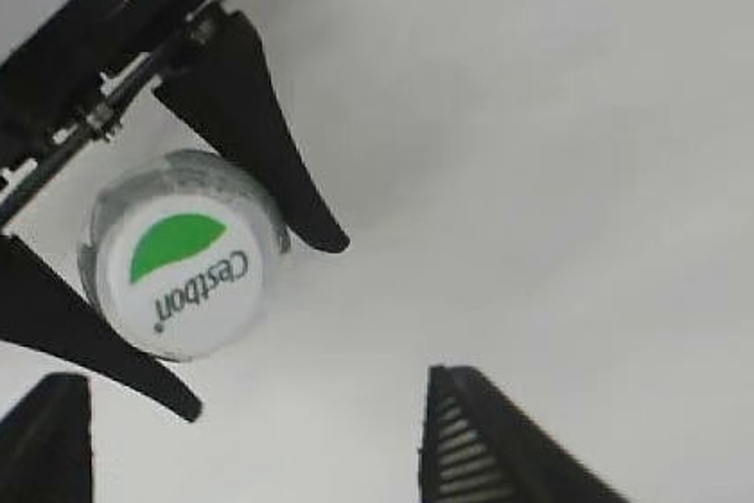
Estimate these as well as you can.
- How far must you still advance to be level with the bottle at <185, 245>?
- Around 2.1 inches
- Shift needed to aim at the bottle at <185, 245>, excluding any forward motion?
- 0.5 inches left and 0.2 inches up
